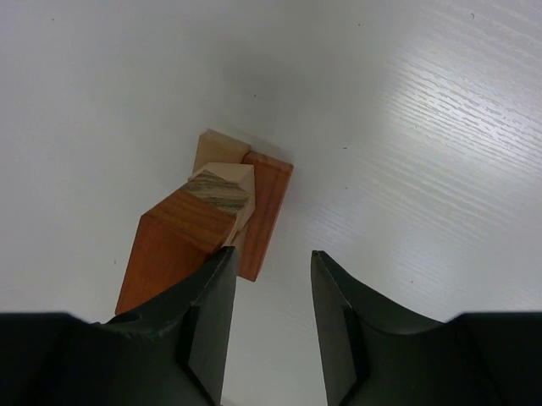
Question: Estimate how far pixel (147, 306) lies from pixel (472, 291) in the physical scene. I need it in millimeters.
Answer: 213 millimeters.

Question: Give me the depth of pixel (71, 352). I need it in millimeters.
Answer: 35 millimeters.

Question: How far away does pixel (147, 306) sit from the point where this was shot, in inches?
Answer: 3.2 inches.

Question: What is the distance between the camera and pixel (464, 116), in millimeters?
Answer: 177 millimeters.

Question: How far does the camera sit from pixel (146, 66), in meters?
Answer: 0.207 meters.

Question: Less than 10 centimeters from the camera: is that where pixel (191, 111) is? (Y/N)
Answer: N.

